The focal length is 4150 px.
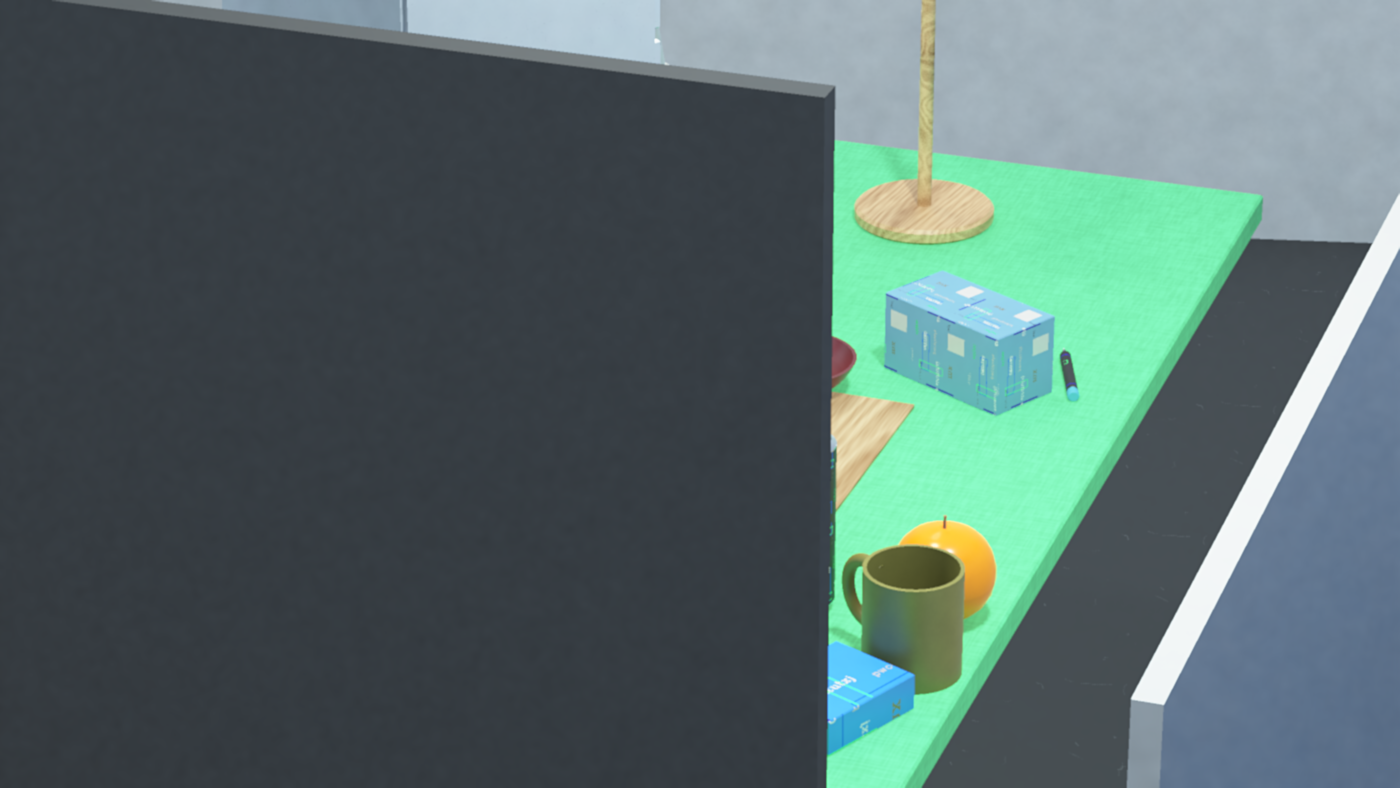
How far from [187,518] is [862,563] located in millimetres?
545

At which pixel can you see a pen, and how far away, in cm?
[1069,376], 339.3 cm

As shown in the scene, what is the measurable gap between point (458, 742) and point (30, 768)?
323 mm

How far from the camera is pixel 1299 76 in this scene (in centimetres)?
541.5

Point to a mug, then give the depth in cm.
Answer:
(911, 611), 290.8 cm

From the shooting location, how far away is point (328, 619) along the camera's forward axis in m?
2.651

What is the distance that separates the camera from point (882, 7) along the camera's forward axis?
5.433m

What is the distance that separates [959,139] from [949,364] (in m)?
2.159

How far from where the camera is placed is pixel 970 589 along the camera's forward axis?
299.7 centimetres

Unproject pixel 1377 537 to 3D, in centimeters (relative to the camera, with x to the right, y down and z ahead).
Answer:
(52.5, 11.1, 321.9)

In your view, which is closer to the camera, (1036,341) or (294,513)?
(294,513)

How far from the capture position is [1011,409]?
335.8 centimetres

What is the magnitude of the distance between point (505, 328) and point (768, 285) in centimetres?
17.6

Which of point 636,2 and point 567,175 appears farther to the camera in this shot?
point 636,2

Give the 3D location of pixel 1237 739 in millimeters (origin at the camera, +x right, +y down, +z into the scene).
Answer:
(356, 229, 2751)

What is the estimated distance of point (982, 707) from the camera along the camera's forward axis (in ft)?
14.384

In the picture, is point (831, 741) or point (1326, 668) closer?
point (831, 741)

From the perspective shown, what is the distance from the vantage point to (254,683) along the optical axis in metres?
2.692

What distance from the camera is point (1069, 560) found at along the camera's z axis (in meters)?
4.686
